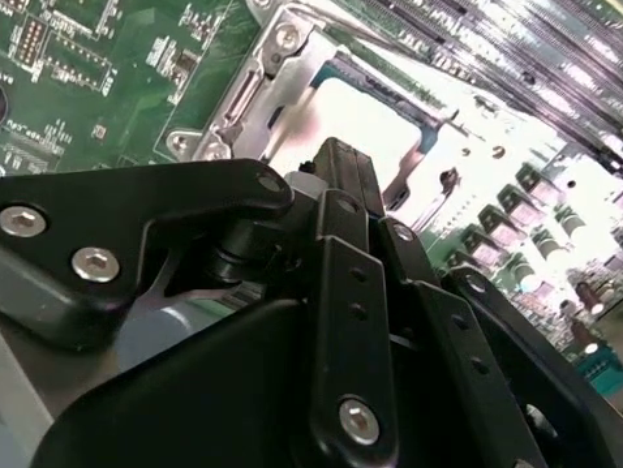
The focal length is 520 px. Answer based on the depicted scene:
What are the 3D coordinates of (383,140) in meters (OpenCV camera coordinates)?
(0.024, -0.031, 0.169)

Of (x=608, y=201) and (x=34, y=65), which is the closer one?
(x=34, y=65)

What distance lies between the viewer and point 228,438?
0.213 ft

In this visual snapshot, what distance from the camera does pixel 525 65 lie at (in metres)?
0.160

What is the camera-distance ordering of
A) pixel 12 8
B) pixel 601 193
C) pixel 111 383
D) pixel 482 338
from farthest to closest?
pixel 601 193, pixel 12 8, pixel 482 338, pixel 111 383

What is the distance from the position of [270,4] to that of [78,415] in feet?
0.424

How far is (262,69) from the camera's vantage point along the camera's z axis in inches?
6.23

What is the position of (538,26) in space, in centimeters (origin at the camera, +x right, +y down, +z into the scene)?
(7.0, -6.3, 15.4)

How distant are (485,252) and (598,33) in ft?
0.272

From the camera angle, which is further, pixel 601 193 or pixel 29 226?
pixel 601 193

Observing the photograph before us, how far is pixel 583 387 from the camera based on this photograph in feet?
0.339

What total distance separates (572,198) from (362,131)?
86 mm

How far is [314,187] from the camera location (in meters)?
0.136

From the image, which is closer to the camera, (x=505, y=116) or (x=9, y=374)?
(x=9, y=374)

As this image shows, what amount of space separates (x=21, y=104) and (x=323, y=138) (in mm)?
103

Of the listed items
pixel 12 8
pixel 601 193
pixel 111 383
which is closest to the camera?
pixel 111 383

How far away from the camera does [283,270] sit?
0.113 m

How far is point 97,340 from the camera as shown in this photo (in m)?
0.075

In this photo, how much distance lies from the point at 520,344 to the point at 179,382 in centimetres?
7.4

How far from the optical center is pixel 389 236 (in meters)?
0.125

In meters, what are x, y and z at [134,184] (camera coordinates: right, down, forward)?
(-0.032, -0.009, 0.093)

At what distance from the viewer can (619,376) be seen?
0.748 feet

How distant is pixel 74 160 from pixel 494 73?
0.146 metres
